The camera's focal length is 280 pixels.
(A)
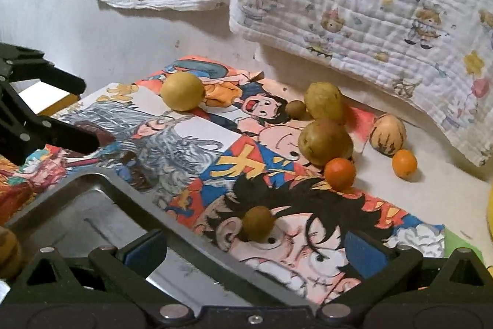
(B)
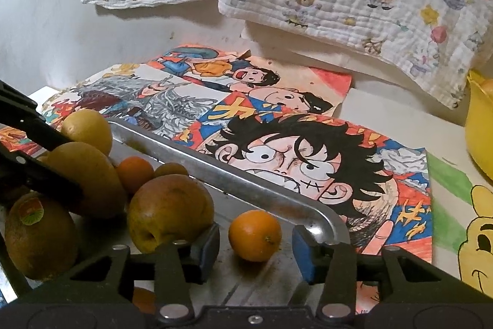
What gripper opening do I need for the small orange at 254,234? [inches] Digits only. 1.3
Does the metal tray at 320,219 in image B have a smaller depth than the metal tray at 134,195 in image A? yes
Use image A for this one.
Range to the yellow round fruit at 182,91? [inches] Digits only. 13.7
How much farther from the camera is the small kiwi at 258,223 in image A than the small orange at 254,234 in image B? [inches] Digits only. 2.6
